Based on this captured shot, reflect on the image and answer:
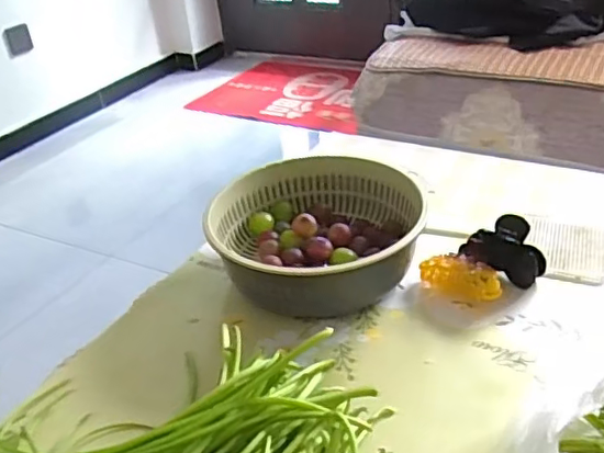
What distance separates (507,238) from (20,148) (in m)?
2.02

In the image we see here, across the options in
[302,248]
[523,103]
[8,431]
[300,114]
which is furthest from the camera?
[300,114]

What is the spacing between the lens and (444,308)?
2.018 feet

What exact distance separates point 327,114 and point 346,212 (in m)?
1.65

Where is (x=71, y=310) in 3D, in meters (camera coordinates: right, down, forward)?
(-0.488, 0.179, 1.363)

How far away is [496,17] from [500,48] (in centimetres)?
10.2

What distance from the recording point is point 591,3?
1.58m

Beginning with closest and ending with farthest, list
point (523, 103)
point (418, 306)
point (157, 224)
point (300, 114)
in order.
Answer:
1. point (418, 306)
2. point (523, 103)
3. point (157, 224)
4. point (300, 114)

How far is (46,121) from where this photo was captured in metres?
2.37

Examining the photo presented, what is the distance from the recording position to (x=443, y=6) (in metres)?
1.51

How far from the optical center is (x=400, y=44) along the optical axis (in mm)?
1518

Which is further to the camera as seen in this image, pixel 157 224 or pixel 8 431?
pixel 157 224

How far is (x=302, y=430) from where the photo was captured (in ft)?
1.51

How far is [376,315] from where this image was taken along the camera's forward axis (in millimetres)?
613

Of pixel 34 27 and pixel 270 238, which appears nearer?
pixel 270 238

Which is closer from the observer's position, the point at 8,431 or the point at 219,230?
the point at 8,431

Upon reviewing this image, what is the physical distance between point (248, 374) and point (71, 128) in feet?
6.95

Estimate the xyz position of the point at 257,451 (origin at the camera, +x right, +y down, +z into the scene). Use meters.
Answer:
(-0.031, 0.156, 0.441)

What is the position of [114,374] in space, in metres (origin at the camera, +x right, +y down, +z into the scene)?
(-0.167, 0.132, 0.571)

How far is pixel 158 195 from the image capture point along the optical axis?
2202mm

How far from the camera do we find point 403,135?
1409 millimetres

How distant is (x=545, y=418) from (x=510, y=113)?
96.0 centimetres

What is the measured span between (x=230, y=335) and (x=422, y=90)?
3.240 ft
